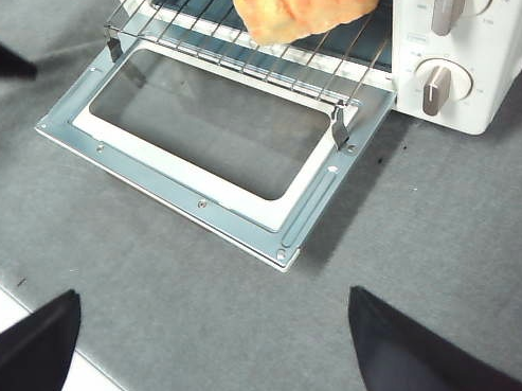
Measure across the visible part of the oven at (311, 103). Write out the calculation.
Physical size ≈ 38.2 cm
Opposite edges: (57, 103), (500, 103)
Size in the image = 500 − 57 = 443 px
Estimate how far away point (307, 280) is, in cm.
36.1
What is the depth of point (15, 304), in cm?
42.6
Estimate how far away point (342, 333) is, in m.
0.336
